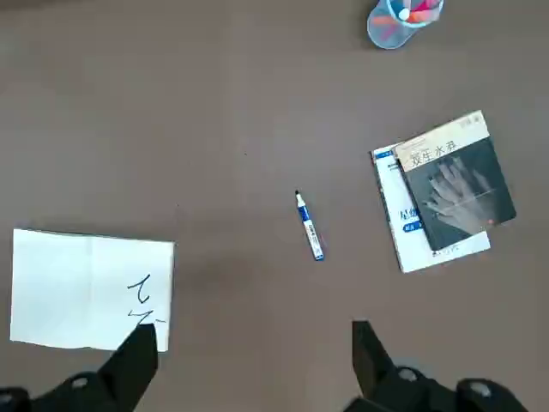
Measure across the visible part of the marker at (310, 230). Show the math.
Actual size ~ 13.8 cm
Opposite edges: (296, 190), (320, 260)
Size in the image = sqrt((320 - 296)**2 + (260 - 190)**2) = 74 px
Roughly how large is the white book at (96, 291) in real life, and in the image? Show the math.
Actual size ~ 29.1 cm
Opposite edges: (12, 286), (171, 296)
Size in the image = sqrt((171 - 12)**2 + (296 - 286)**2) = 159 px
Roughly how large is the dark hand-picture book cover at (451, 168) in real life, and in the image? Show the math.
Actual size ~ 20.7 cm
Opposite edges: (436, 128), (476, 232)
Size in the image = sqrt((476 - 436)**2 + (232 - 128)**2) = 111 px
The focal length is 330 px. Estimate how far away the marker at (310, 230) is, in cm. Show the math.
Depth = focal length * actual size / size in the image = 330 * 13.8 / 74 = 61.5 cm
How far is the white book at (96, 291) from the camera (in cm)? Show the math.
Depth = focal length * actual size / size in the image = 330 * 29.1 / 159 = 60.4 cm
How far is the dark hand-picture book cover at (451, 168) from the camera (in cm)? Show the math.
Depth = focal length * actual size / size in the image = 330 * 20.7 / 111 = 61.5 cm
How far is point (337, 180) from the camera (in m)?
0.62
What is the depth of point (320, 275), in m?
0.63
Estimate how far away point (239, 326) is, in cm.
63.3
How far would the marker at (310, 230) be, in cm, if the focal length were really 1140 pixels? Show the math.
Depth = focal length * actual size / size in the image = 1140 * 13.8 / 74 = 212.6 cm
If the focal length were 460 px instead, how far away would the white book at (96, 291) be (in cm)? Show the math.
Depth = focal length * actual size / size in the image = 460 * 29.1 / 159 = 84.2 cm
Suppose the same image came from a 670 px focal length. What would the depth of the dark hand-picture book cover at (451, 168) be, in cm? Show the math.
Depth = focal length * actual size / size in the image = 670 * 20.7 / 111 = 124.9 cm
